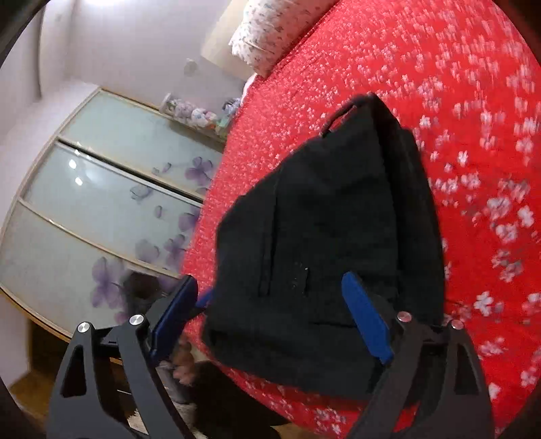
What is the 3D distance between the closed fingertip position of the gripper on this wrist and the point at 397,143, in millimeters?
141

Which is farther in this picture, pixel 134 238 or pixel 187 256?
pixel 134 238

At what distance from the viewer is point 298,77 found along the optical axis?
0.528m

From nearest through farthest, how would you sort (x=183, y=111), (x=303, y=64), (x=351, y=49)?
(x=351, y=49) < (x=303, y=64) < (x=183, y=111)

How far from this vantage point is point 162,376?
21.7 centimetres

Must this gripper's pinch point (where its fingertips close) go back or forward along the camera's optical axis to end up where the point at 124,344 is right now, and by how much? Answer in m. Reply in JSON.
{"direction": "back", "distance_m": 0.077}

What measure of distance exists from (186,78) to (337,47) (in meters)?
1.980

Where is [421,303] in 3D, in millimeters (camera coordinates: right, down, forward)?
(91, 51, 94)

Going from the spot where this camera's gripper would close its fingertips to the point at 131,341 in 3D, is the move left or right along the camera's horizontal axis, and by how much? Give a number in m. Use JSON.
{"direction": "left", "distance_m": 0.053}

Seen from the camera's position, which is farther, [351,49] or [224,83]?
[224,83]

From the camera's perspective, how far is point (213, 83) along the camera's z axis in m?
1.740

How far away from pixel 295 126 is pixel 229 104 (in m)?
1.730

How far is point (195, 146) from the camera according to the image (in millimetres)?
2169

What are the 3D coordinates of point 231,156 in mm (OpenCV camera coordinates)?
(-170, -271, 857)

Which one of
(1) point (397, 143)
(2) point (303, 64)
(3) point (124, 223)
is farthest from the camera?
(3) point (124, 223)

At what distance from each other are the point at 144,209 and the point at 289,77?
167.3cm

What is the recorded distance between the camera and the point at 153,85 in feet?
5.602

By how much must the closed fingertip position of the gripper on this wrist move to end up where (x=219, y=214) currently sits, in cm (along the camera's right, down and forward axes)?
(-16.2, -5.2, 51.8)

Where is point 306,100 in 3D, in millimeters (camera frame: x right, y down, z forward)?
(75, -252, 388)

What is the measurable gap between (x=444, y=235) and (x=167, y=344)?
0.156 meters

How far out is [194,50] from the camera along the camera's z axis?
139.1 centimetres

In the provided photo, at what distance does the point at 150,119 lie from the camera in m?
1.939

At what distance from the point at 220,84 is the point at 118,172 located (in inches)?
52.54

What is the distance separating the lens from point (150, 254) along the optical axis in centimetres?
158.7

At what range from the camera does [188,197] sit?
1959 millimetres

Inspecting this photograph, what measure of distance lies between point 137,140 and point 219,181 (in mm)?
1682

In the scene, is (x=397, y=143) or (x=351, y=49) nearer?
(x=397, y=143)
